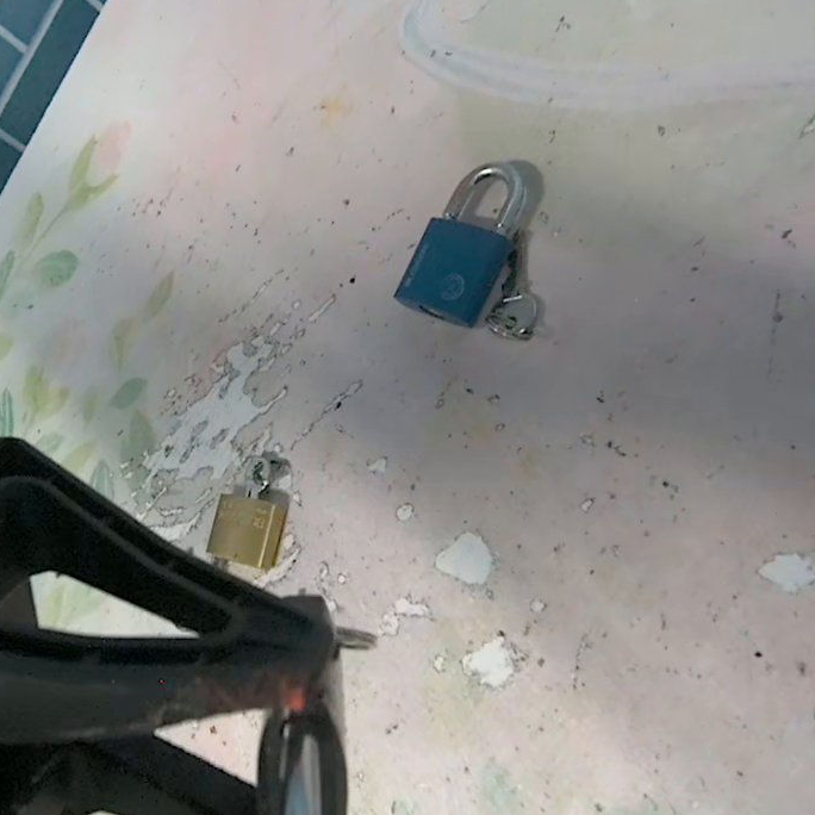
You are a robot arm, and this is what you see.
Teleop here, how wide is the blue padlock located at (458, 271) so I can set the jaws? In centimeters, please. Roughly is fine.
4 centimeters
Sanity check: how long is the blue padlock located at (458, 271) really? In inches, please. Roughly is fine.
3 inches
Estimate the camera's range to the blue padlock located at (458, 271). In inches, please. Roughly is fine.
12 inches
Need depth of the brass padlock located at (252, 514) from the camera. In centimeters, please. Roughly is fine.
35 centimeters
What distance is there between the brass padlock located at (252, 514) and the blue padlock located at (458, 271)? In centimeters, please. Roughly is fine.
13 centimeters
